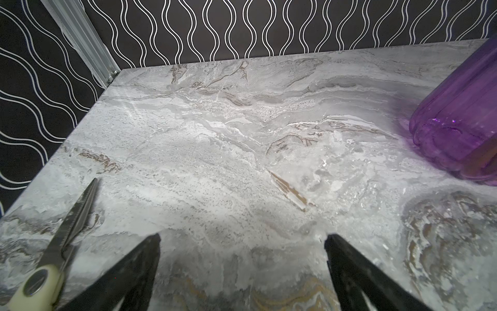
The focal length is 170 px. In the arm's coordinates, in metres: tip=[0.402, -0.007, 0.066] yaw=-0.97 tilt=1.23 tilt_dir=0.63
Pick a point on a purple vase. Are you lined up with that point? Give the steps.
Purple vase: at (440, 120)
Going straight down, the gripper lands at: (247, 270)
Error right in the picture ≈ 0.192 m
Error up in the picture ≈ 0.103 m
Picture right, in the arm's axes = (cos(yaw), sin(yaw)) = (cos(-0.97), sin(-0.97)) = (0.565, -0.825)
Picture up, in the arm's axes = (-sin(yaw), cos(yaw)) = (0.825, 0.565)
Move = error right × picture right + error up × picture up = 0.192 × (0.565, -0.825) + 0.103 × (0.825, 0.565) = (0.193, -0.100) m
Goal = tip + move = (0.402, -0.007) + (0.193, -0.100) = (0.595, -0.107) m
Length of the move = √(0.193² + (-0.100)²) = 0.217 m
Lined up (within 0.02 m)? 0.217 ≥ 0.02, so no
